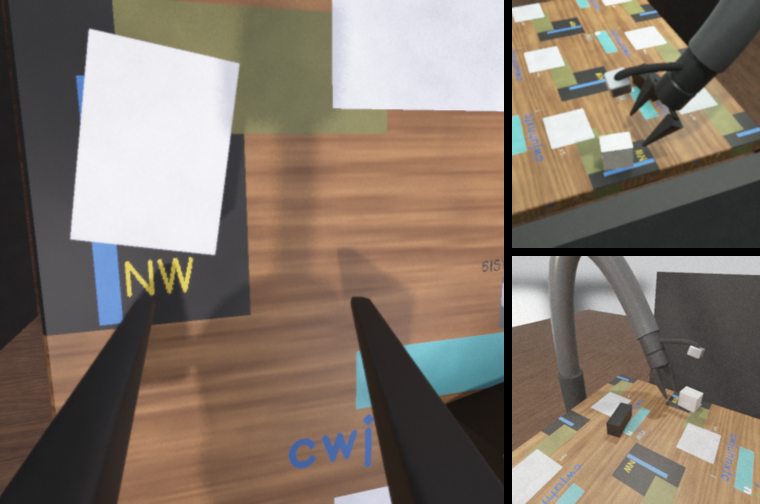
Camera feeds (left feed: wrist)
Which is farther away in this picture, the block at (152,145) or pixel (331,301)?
pixel (331,301)
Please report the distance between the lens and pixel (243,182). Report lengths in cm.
16.0 cm
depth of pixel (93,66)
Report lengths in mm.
99 mm
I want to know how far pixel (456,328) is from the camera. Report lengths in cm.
19.3 cm
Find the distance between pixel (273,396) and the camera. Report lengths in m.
0.176 m
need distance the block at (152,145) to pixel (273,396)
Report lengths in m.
0.124 m
